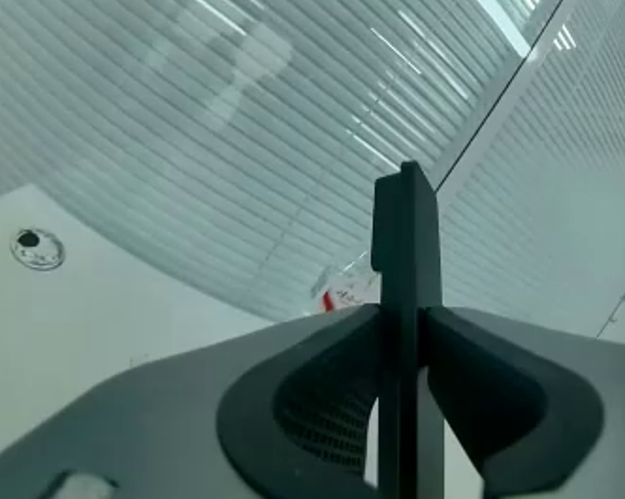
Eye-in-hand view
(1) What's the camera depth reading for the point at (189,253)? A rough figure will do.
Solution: about 45 cm
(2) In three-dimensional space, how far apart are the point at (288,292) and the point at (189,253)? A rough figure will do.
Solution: about 17 cm
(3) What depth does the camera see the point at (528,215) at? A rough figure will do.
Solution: about 48 cm
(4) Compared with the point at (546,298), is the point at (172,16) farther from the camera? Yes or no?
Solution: no
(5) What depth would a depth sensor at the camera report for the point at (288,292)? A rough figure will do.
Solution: about 50 cm
